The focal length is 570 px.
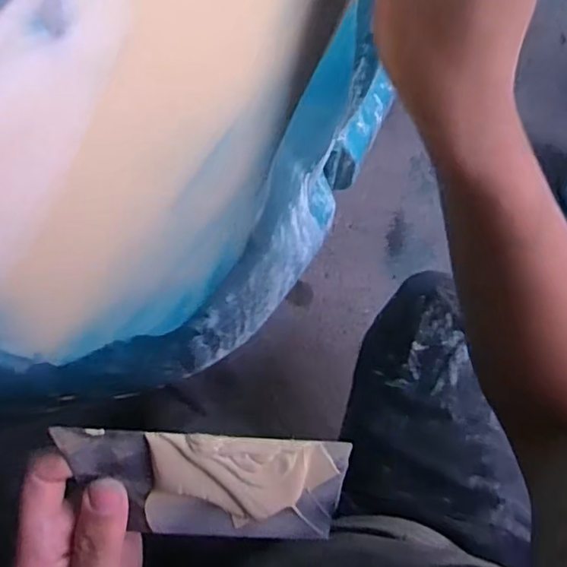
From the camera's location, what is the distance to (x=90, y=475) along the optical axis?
0.29 m

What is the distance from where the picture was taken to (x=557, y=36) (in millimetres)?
1378

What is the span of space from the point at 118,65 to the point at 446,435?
60.1cm

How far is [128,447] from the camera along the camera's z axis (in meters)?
0.28

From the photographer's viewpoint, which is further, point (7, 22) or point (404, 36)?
point (404, 36)

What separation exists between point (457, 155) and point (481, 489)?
0.47 metres

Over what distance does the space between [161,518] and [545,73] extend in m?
1.49

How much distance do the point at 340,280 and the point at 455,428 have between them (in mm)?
491

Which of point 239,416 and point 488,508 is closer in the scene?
point 488,508

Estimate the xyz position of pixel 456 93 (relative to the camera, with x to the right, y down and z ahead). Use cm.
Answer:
(7.8, -8.6, 25.9)

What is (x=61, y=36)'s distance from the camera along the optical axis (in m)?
0.16

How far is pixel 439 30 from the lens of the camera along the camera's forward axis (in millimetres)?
246

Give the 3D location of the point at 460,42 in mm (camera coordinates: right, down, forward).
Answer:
(76, -103, 246)

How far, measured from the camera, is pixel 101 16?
0.542ft

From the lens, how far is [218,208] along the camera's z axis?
30.8cm

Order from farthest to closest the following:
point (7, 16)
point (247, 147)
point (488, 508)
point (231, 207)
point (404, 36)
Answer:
point (488, 508)
point (231, 207)
point (247, 147)
point (404, 36)
point (7, 16)

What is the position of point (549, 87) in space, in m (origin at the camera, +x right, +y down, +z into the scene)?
(0.668, -0.491, 1.437)

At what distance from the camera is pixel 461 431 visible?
664 mm

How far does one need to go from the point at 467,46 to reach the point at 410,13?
28 mm

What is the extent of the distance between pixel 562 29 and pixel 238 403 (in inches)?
46.50

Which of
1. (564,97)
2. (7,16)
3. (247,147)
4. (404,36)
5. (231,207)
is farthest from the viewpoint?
(564,97)

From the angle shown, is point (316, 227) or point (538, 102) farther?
point (538, 102)

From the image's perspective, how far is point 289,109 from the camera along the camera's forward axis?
328 millimetres
